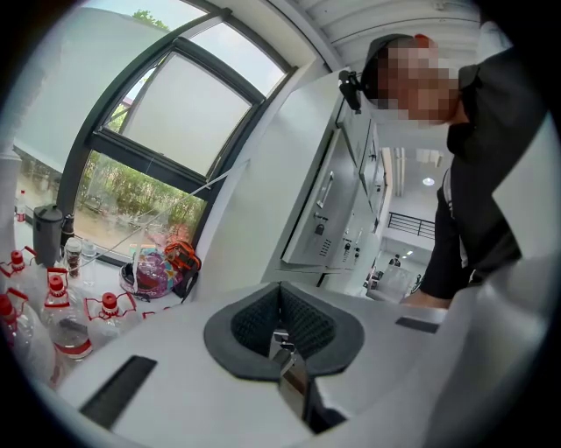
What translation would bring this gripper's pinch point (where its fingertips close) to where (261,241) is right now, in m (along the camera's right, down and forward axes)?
(-0.056, 0.002, 0.244)

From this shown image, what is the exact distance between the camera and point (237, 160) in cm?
80.8

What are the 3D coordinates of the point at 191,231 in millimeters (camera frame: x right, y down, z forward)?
(-597, 73, 803)

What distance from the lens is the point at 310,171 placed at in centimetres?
32.9

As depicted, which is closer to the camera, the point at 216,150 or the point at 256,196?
the point at 256,196

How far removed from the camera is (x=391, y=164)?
12.575 feet

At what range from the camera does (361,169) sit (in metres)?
0.55

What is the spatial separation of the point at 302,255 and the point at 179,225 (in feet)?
2.75

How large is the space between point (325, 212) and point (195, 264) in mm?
670

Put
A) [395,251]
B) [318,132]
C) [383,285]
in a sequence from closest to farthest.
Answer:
[318,132] → [383,285] → [395,251]

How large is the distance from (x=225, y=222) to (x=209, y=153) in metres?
0.58

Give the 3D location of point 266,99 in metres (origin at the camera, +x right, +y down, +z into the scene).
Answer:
(-0.107, -0.991, 0.846)

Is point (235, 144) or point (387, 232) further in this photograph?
point (387, 232)

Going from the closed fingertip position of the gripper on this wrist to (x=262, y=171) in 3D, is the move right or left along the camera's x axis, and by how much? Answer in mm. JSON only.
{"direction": "left", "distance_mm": 72}

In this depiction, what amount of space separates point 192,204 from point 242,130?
24.54 inches

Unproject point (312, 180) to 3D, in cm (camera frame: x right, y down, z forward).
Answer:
(8.8, -10.7, 33.7)

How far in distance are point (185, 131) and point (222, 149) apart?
11.10 inches

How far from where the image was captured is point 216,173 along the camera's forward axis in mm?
792

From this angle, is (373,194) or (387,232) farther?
(387,232)

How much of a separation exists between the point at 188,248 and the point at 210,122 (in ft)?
2.82

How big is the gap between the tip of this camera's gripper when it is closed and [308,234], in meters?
0.25

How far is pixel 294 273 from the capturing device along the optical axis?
1.253 feet

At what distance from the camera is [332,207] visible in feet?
1.36

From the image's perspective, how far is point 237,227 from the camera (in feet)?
1.54

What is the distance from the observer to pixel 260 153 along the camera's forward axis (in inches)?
22.22

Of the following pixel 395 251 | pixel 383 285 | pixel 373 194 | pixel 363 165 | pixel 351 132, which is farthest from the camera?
pixel 395 251

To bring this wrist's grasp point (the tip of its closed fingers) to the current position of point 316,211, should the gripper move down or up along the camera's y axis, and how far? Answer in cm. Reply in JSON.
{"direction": "up", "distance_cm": 7.9}
